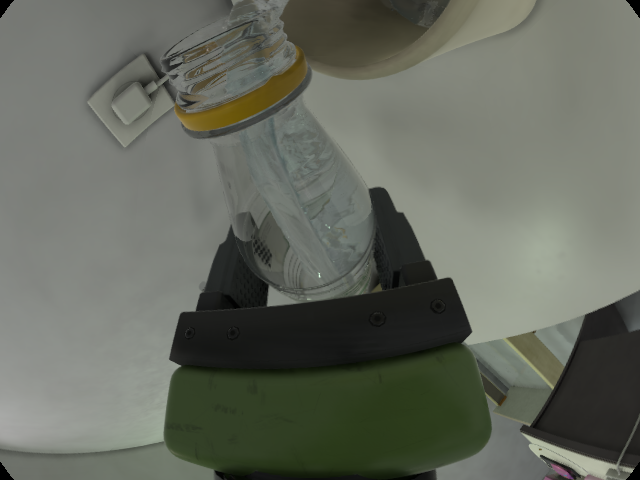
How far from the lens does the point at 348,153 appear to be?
256 millimetres

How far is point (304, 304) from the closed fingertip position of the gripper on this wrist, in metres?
0.069

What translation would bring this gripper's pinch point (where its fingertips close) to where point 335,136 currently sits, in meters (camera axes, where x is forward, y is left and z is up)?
(0.119, -0.021, 0.110)

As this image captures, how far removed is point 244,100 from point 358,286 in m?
0.101

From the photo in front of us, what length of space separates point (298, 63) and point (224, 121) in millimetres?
18

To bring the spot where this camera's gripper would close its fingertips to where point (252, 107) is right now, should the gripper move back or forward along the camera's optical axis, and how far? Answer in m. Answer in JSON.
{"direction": "back", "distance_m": 0.097}

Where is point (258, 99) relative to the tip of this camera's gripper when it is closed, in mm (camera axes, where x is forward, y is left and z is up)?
(-98, 7, 15)

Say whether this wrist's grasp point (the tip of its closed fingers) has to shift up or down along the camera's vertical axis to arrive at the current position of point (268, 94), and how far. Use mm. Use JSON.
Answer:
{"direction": "up", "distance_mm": 17}

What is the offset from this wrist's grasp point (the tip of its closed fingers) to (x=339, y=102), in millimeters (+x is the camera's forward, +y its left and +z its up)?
(68, -22, 124)

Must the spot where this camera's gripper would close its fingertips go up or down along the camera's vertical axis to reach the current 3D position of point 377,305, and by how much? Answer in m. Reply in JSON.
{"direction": "down", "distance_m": 0.027}

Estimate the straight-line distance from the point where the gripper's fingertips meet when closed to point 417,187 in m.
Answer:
0.126

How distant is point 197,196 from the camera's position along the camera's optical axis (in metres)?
0.337

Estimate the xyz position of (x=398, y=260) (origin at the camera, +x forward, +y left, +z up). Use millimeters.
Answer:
(81, -28, -7)

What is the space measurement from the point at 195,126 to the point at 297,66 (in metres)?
0.022

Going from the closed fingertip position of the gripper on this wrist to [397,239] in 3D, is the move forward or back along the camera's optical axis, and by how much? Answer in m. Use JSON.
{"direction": "back", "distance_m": 0.045}

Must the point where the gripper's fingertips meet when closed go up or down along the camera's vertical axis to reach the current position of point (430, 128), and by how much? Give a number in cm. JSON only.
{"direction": "up", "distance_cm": 7.2}

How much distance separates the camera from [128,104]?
6.28 inches

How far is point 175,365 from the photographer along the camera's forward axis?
0.574m

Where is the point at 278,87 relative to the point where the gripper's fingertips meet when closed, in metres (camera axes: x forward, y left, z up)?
(-0.097, 0.003, 0.018)

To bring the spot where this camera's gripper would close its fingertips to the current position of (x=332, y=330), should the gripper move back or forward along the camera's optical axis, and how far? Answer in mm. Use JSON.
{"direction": "back", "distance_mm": 70}
